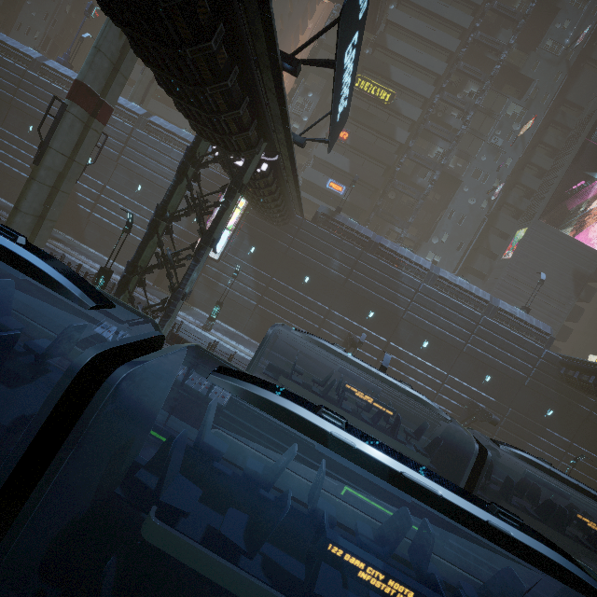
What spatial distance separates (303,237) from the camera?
2700 centimetres

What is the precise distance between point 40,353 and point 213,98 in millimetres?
8496

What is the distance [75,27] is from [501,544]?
74065mm

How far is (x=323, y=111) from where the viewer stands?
128 feet

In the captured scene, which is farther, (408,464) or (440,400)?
(440,400)

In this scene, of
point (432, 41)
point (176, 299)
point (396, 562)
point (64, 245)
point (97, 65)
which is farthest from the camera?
point (432, 41)

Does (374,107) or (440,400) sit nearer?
(440,400)

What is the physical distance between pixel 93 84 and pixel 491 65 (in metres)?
46.5

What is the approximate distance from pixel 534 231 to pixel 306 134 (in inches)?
1217

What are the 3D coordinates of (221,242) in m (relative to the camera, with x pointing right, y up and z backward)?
(-4.07, 2.99, -15.79)

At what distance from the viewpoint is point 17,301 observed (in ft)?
43.5

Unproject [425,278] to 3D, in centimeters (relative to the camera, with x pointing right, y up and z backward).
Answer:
(1146, 180, -2686)

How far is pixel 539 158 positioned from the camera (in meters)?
39.1

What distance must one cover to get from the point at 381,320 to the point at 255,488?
23.5 metres

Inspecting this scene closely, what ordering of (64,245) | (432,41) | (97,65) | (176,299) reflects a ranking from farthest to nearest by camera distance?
(432,41)
(64,245)
(97,65)
(176,299)

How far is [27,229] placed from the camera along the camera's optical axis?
15930 millimetres

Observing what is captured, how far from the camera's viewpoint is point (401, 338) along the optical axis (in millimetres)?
26859

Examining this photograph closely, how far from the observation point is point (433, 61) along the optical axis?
35.3 m

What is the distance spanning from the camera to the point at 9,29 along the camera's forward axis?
1781 inches

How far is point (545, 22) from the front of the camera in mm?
39281

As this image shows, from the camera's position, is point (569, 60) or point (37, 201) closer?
point (37, 201)

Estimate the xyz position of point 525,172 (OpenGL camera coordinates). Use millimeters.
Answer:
(29819, 16593, -39188)

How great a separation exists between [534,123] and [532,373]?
32.2m
